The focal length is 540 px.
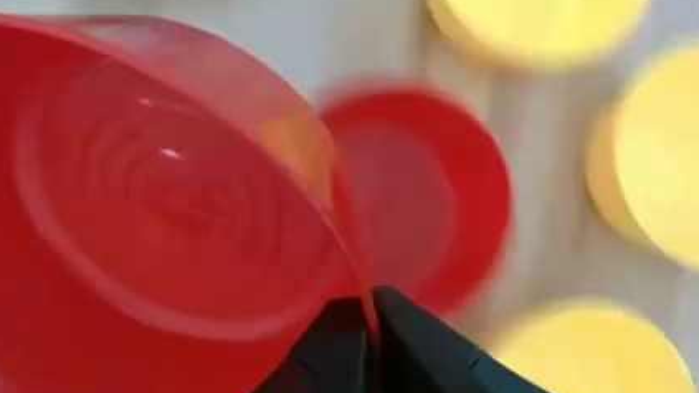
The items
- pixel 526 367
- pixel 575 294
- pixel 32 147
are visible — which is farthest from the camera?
pixel 575 294

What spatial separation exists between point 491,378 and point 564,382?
0.24 m

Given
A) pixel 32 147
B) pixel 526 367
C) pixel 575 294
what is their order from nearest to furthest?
pixel 32 147, pixel 526 367, pixel 575 294

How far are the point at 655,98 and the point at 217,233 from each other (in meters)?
0.26

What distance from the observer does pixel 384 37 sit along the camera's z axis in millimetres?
311

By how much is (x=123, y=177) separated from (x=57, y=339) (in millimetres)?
43

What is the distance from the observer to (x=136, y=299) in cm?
13.2

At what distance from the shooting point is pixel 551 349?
27.5 centimetres

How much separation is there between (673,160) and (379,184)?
18.1 cm

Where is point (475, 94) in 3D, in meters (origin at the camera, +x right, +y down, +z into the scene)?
(0.072, -0.059, 0.317)

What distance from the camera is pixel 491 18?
31.8 cm

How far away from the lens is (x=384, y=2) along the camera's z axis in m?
0.31

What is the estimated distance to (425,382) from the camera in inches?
2.73

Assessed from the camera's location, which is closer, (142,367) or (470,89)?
(142,367)

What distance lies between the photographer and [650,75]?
0.933 ft

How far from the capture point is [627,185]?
0.29m

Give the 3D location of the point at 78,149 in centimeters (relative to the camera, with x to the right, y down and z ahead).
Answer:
(-6.3, -1.1, 11.9)

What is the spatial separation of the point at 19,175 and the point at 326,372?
0.09 metres

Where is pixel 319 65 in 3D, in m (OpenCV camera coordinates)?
(-0.017, -0.074, 0.304)

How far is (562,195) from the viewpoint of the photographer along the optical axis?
1.049 feet

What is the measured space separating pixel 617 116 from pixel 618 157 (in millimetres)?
22

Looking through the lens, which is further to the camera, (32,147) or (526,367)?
(526,367)

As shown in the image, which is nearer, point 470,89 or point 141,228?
point 141,228
